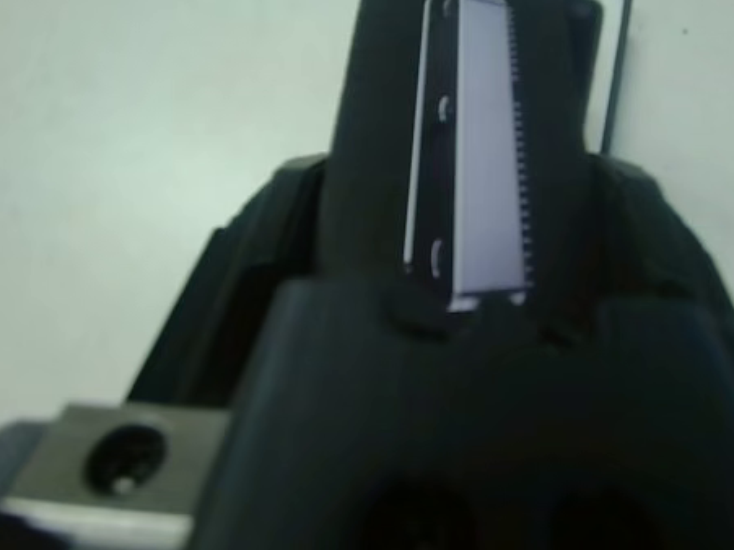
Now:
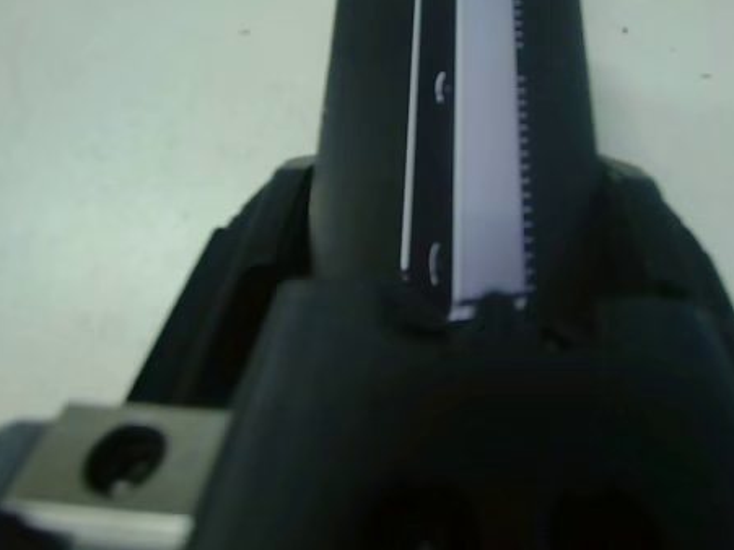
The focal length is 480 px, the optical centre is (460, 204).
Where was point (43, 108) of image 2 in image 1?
[287, 15]
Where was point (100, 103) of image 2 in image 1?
[322, 18]
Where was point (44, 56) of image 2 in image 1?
out of view
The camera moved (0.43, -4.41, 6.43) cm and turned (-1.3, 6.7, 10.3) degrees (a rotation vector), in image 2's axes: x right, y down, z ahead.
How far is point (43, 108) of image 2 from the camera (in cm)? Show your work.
Same point in image 1: (287, 15)
Lens distortion: small
Without the rotation = (287, 15) rotated by (1.3, -6.7, -10.3) degrees = (184, 33)
Disparity in x = 184 - 43 = 141 px
Pixels from centre = 184 - 460 = -276 px
Depth = (focal length × move right - pixels from centre × move ahead) / disparity = (480 × 0.43 - (-276) × 6.43) / 141 = (206.4 - (-1774.68)) / 141 = 1981.08 / 141 = 14.1 cm
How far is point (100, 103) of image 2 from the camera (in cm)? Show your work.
Same point in image 1: (322, 18)
Lens distortion: small
Without the rotation = (322, 18) rotated by (1.3, -6.7, -10.3) degrees = (223, 31)
Disparity in x = 223 - 100 = 123 px
Pixels from centre = 223 - 460 = -237 px
Depth = (focal length × move right - pixels from centre × move ahead) / disparity = (480 × 0.43 - (-237) × 6.43) / 123 = (206.4 - (-1523.91)) / 123 = 1730.31 / 123 = 14.1 cm
